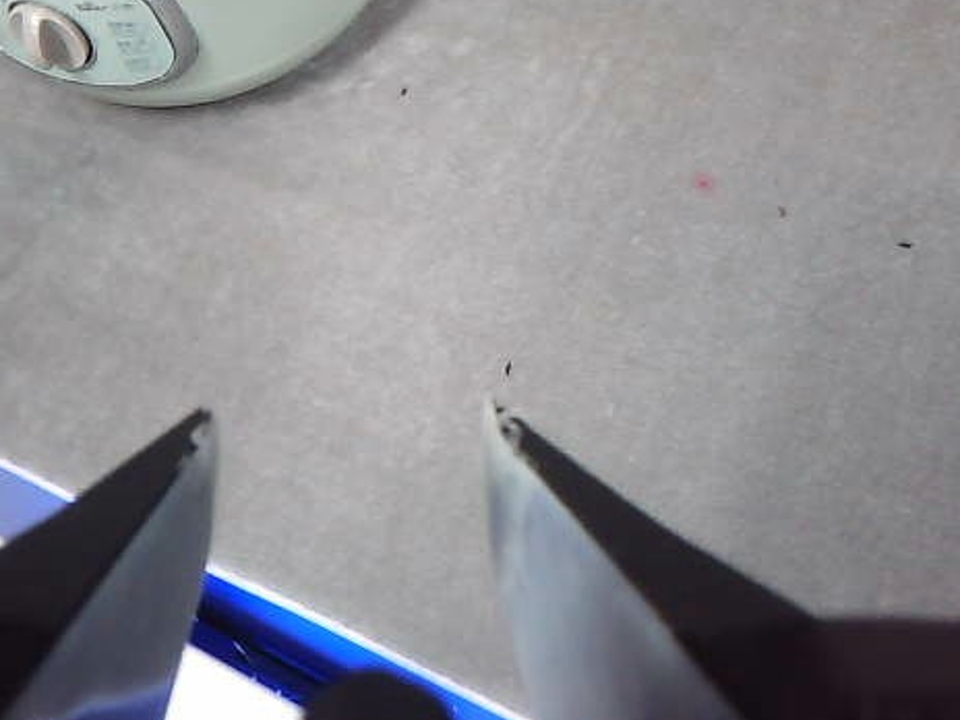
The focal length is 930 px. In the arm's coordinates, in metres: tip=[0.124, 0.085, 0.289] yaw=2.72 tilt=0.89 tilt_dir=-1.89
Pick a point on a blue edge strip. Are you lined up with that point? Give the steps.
Blue edge strip: pixel (261, 638)
Where the gripper would land if it went straight down: (450, 680)
Gap right in the image ~ -0.079 m
Gap up in the image ~ 0.017 m
Image right, in the arm's axes = (cos(yaw), sin(yaw)) = (cos(2.72), sin(2.72)) = (-0.912, 0.409)
Image up, in the arm's axes = (-sin(yaw), cos(yaw)) = (-0.409, -0.912)
Move = gap right * image right + gap up * image up = -0.079 * (-0.912, 0.409) + 0.017 * (-0.409, -0.912) = (0.065, -0.048) m
Target = tip + move = (0.124, 0.085) + (0.065, -0.048) = (0.189, 0.037) m
Length of the move = sqrt(0.065**2 + (-0.048)**2) = 0.081 m
Lined up (within 0.02 m)? 0.081 >= 0.02, so no
